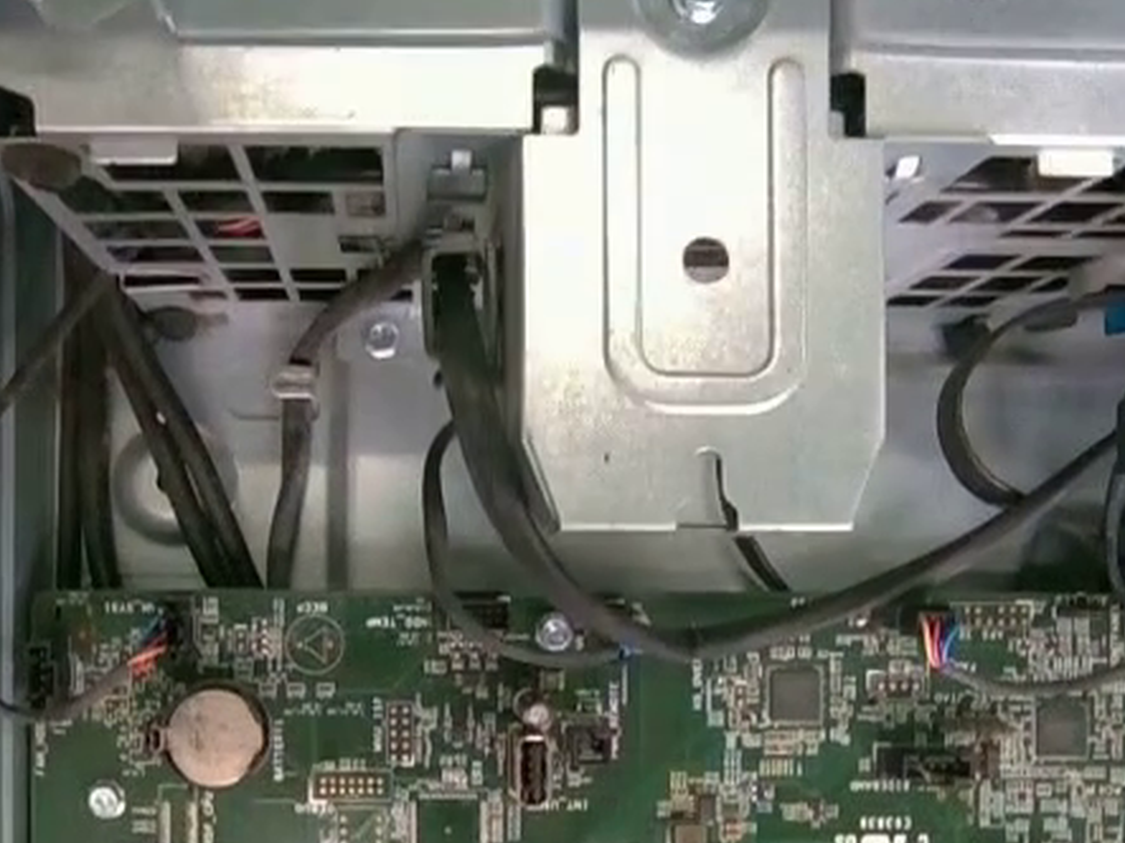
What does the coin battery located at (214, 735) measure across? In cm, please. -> 2.3 centimeters.
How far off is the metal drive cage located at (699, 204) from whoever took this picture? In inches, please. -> 5.2 inches.
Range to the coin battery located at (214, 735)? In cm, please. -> 20.6 centimeters.
